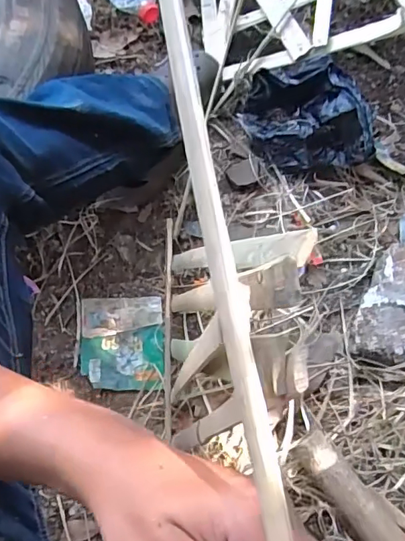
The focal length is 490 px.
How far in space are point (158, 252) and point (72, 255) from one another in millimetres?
131

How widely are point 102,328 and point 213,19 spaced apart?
607 millimetres

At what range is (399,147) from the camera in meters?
0.821

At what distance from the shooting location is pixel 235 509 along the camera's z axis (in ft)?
0.613

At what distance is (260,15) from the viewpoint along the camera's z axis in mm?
901

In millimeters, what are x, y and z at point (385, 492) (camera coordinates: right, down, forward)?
(232, 282, 603)

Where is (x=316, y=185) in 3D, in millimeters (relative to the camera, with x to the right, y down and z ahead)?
(183, -134, 791)

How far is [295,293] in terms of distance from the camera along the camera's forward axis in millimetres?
225

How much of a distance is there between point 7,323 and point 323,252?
1.612 ft

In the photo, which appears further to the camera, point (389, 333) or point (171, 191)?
point (171, 191)

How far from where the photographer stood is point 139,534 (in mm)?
192

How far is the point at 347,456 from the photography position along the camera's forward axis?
627 millimetres

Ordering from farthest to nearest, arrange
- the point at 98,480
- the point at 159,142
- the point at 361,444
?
the point at 159,142
the point at 361,444
the point at 98,480

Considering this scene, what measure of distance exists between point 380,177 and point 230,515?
2.316 ft

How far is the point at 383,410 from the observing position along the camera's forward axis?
0.611 meters

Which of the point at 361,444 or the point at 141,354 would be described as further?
the point at 141,354

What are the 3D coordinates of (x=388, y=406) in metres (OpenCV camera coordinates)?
(0.236, 0.173, 0.611)

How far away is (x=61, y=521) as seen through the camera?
613 millimetres

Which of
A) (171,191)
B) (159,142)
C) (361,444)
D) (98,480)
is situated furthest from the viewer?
(171,191)

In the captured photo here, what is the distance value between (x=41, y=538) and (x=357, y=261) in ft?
1.875

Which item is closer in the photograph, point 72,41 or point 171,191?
point 72,41

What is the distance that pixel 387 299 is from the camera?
66.0cm

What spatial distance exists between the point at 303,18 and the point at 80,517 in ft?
3.040
